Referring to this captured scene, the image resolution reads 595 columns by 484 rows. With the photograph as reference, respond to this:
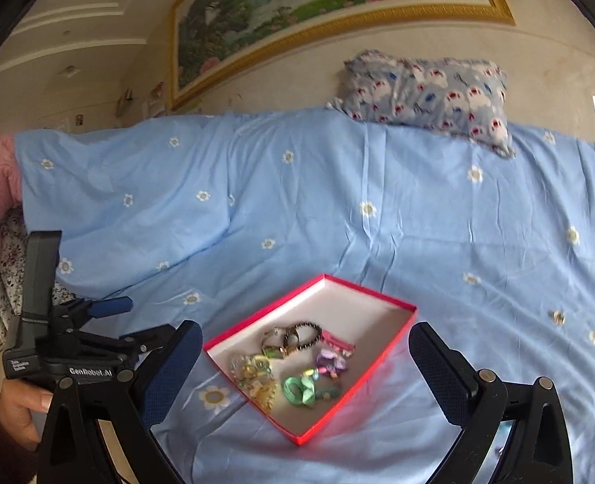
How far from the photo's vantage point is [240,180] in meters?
0.926

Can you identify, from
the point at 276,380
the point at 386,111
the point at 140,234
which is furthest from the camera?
the point at 140,234

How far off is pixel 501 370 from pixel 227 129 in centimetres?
119.5

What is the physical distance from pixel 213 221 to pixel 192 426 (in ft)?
2.449

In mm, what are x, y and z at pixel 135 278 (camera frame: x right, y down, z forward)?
(-493, 105, 634)

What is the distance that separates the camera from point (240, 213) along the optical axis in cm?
91.8

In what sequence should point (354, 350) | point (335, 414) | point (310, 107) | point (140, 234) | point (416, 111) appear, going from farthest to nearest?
point (310, 107) → point (140, 234) → point (416, 111) → point (354, 350) → point (335, 414)

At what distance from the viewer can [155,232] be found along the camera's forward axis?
0.729 metres

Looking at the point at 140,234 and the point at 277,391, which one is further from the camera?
the point at 140,234

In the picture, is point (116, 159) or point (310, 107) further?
point (310, 107)

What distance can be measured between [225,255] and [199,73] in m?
1.271

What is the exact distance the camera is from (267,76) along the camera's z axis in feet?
3.310

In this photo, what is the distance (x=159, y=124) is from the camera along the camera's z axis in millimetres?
848

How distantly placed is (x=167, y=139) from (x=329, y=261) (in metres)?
0.806

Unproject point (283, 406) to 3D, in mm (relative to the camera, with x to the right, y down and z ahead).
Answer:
(-18, 201, 256)

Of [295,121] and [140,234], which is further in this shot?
[295,121]

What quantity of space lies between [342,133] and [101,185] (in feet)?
2.583

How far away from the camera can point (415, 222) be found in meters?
0.597

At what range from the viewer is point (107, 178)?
2.054 feet

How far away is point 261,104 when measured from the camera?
3.539 ft

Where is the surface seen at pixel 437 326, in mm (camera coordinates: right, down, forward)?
(235, 141, 353)

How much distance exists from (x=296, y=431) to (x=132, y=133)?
40.32 inches

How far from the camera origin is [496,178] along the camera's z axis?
19.15 inches
